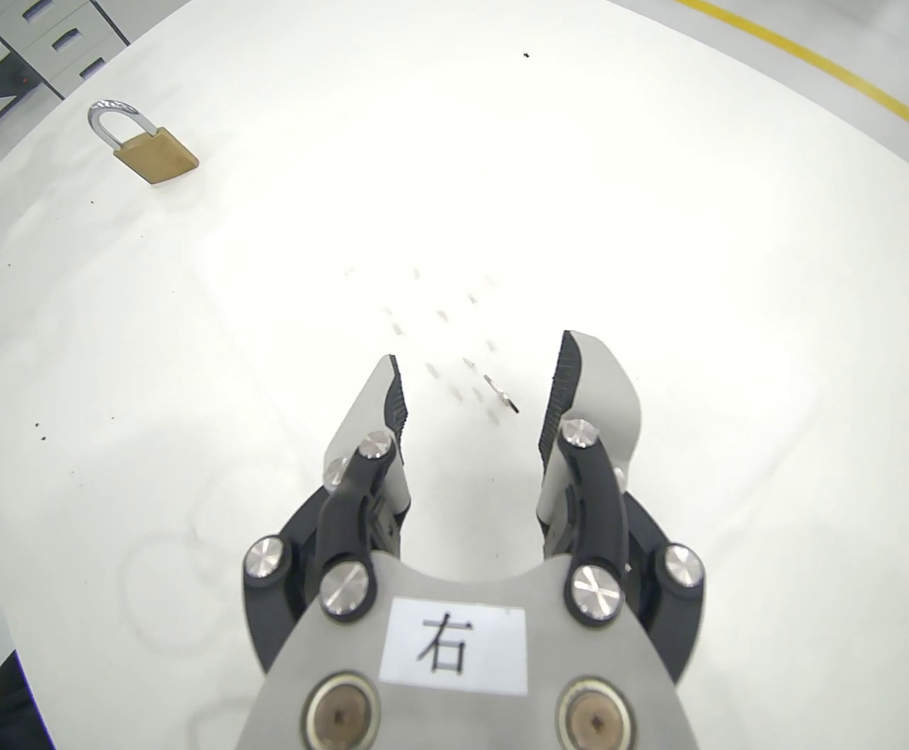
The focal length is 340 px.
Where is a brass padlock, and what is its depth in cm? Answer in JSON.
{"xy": [153, 155], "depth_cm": 22.7}
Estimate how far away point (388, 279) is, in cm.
18.0
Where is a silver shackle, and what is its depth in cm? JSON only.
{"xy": [105, 105], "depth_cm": 19.1}
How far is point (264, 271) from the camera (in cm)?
19.8
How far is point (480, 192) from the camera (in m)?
0.187
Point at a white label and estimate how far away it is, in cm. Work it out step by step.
Position in the image: (437, 644)
Opposite edges: (386, 640), (526, 653)
Size in pixels = √((526 - 386)² + (653 - 640)²) = 141 px
True size ≈ 2.1 cm
Distance from the camera = focal length · true size / size in pixels = 340 · 2.1 / 141 = 5.1 cm
